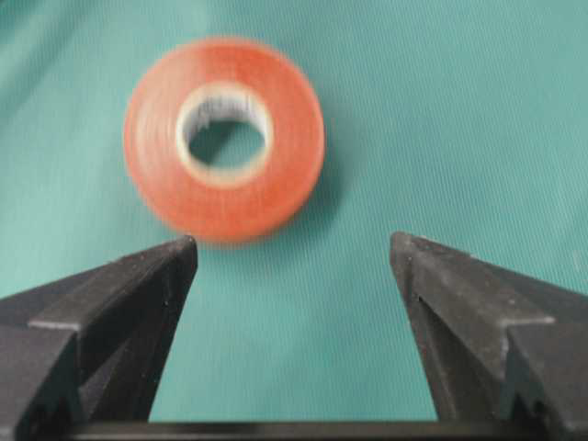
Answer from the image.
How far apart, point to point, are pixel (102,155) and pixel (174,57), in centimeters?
4.9 cm.
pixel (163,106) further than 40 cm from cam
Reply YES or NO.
NO.
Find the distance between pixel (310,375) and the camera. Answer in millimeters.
220 mm.
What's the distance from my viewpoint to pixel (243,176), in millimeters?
214 mm.
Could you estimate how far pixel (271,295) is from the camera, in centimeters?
22.6 cm.
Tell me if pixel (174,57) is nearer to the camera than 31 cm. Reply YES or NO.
YES.
